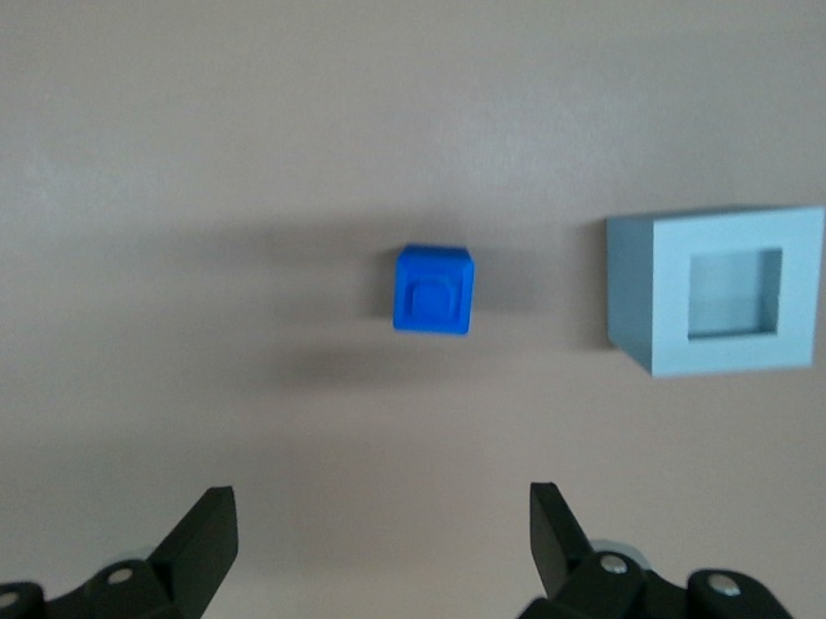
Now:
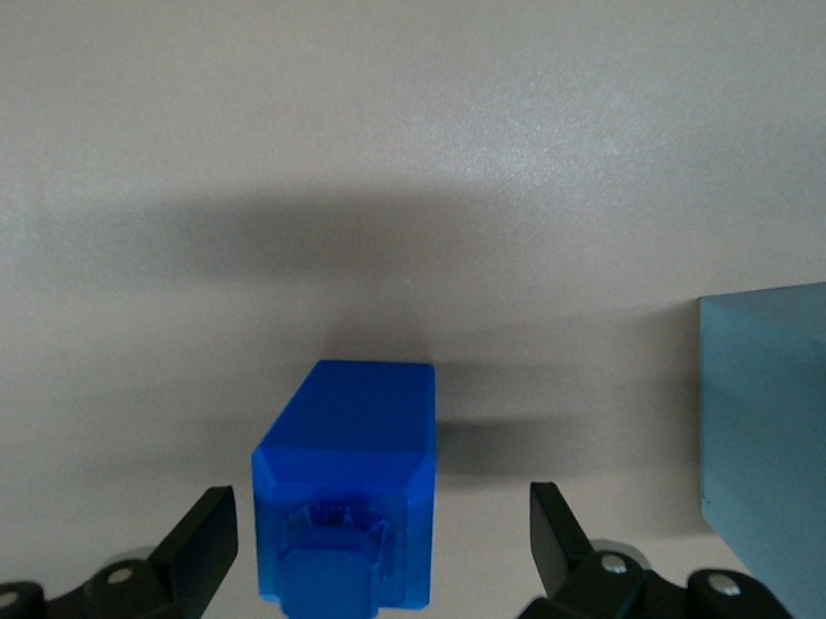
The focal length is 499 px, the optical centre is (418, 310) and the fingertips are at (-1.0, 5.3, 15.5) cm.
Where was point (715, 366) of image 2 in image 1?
[614, 250]
